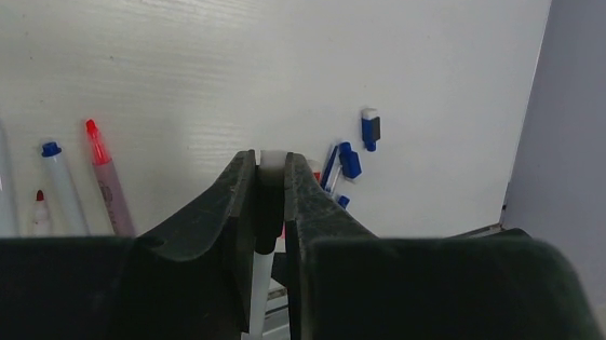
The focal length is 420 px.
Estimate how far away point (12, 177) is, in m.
0.22
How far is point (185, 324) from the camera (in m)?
0.05
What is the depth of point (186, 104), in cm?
27.3
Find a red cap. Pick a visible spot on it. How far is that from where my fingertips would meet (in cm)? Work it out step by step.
Where the fingertips would meet: pixel (271, 161), depth: about 14.9 cm
Red cap: pixel (98, 151), depth: about 23.9 cm
Forward = object depth - fingertip depth = 23.9 - 14.9 = 9.0 cm
Right of the fingertips: about -10.2 cm
Down from the fingertips: about 0.5 cm
Total distance = sqrt(forward^2 + right^2 + down^2) = sqrt(9.0^2 + (-10.2)^2 + 0.5^2) = 13.6 cm
